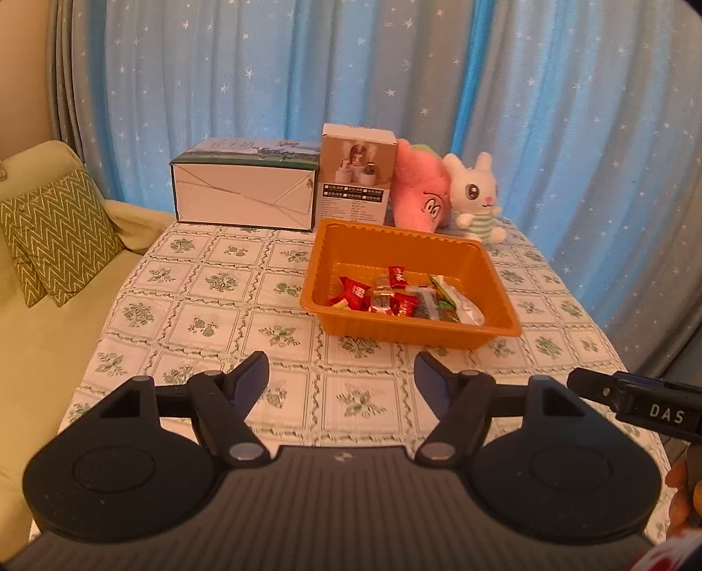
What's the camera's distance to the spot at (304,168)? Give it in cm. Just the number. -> 54.2
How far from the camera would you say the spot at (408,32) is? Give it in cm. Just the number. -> 61.9
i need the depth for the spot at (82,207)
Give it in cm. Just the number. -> 85.5
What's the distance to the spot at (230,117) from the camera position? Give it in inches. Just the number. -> 32.9
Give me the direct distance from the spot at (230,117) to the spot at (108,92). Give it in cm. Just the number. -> 58.1
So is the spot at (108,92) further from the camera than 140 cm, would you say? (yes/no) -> No.
